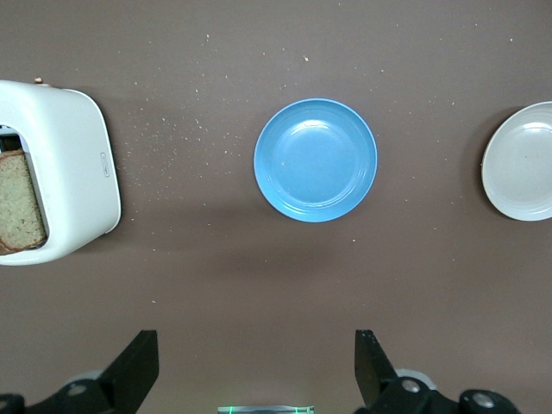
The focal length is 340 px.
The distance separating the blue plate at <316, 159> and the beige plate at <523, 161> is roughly 35.2 cm.
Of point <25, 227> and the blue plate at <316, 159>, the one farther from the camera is the blue plate at <316, 159>.
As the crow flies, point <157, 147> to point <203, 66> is 14.8 cm.
